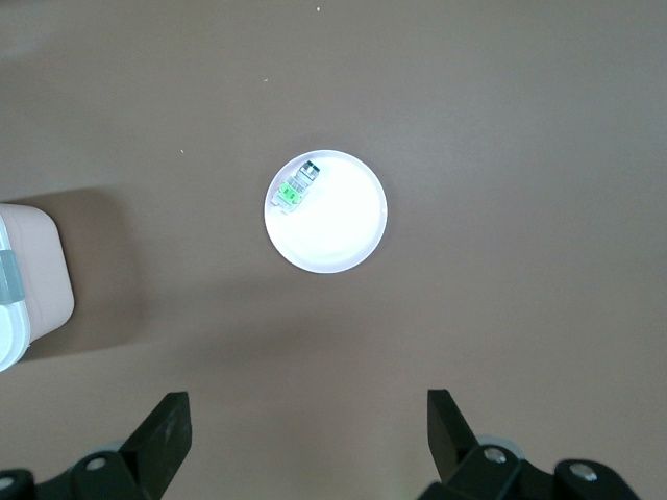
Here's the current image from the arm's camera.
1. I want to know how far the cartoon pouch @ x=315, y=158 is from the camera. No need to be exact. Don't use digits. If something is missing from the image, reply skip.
skip
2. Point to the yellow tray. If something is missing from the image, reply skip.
skip
3. Give the pixel coordinates of a plate. If something is missing from the image, reply skip.
x=345, y=229
